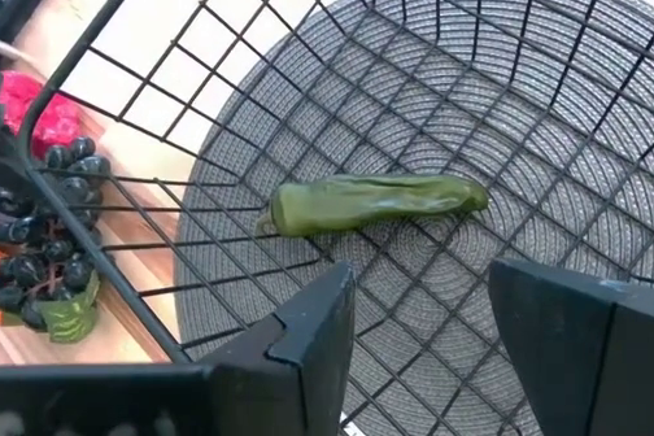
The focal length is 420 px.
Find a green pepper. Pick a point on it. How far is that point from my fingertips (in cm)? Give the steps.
Where the fingertips would meet: pixel (424, 274), depth ~ 10.9 cm
Green pepper: pixel (378, 205), depth ~ 24.2 cm
Forward = object depth - fingertip depth = 24.2 - 10.9 = 13.3 cm
Right of the fingertips ~ -1.3 cm
Down from the fingertips ~ -1.7 cm
Total distance = sqrt(forward**2 + right**2 + down**2) = sqrt(13.3**2 + (-1.3)**2 + (-1.7)**2) = 13.5 cm
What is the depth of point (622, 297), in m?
0.062
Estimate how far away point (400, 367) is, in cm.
25.1
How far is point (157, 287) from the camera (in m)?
0.308
